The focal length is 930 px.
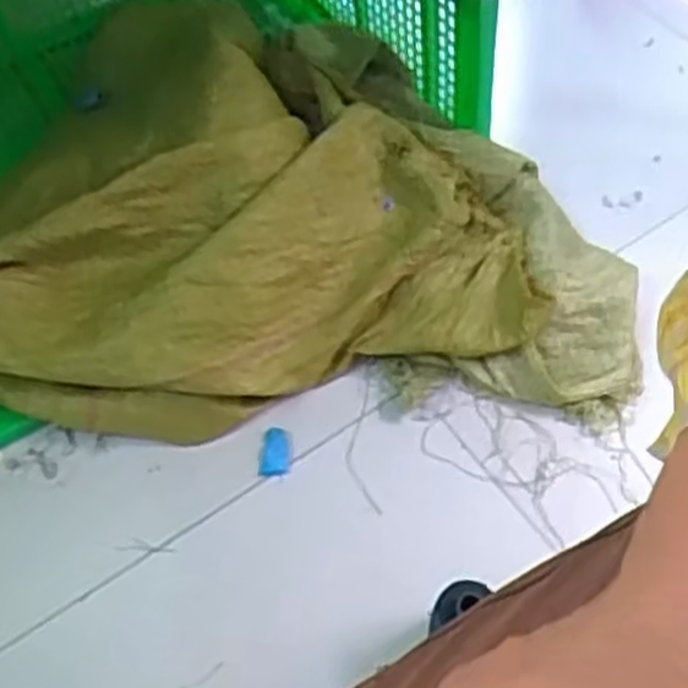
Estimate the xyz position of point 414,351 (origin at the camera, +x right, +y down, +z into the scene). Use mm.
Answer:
(73, 8, 961)

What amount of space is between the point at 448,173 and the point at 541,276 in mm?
152

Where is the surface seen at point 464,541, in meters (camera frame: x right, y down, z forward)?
(0.114, 0.188, 0.872)

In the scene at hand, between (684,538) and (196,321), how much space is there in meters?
0.718

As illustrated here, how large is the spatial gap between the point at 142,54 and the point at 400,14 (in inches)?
11.85

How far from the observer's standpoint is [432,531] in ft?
2.887

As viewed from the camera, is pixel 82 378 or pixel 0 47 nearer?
pixel 82 378

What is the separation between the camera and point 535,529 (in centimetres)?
86.9

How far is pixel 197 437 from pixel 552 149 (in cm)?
52.7

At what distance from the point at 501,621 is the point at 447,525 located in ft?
1.681

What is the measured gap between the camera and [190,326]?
2.988 feet

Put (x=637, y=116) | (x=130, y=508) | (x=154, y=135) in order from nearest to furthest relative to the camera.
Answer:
(x=130, y=508) → (x=154, y=135) → (x=637, y=116)

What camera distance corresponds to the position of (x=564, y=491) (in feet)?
2.929

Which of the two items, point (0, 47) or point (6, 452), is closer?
point (6, 452)

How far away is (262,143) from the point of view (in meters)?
0.949

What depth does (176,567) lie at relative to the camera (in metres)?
0.886

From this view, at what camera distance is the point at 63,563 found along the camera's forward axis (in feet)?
3.006

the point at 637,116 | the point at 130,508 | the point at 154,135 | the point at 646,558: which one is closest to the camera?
the point at 646,558

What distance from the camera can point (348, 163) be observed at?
0.995m

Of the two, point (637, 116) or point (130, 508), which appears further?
point (637, 116)

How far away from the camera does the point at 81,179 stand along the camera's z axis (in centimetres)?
101.6

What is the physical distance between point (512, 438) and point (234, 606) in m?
0.314

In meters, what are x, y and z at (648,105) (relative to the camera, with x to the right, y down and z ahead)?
(0.391, -0.307, 1.177)
